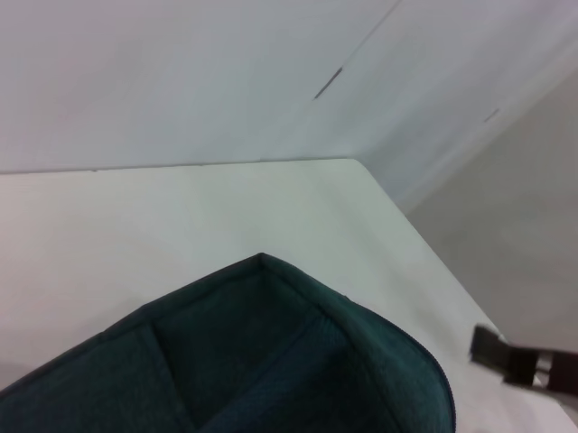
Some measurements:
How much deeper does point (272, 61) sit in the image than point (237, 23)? It's 7.3 centimeters deeper.
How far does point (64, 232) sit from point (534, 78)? Just about 108.1 centimeters.
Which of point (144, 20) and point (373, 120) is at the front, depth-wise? Point (144, 20), I think.
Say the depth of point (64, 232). 39.9 centimeters, roughly.
